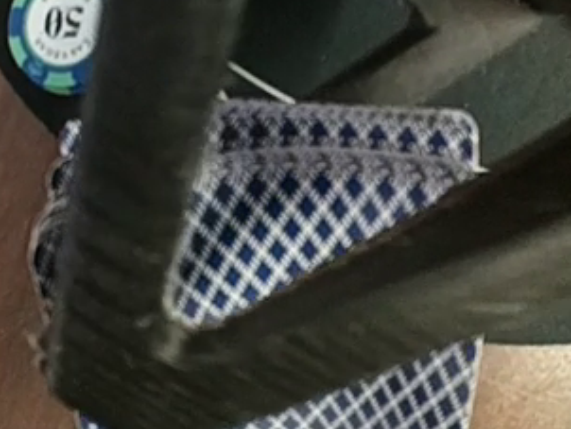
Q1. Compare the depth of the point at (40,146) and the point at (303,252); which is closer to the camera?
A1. The nearer one is the point at (303,252).

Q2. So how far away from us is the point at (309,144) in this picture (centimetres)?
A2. Roughly 7.8 centimetres from the viewpoint.

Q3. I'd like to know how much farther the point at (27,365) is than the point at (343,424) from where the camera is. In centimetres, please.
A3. The point at (27,365) is farther by 11.8 centimetres.

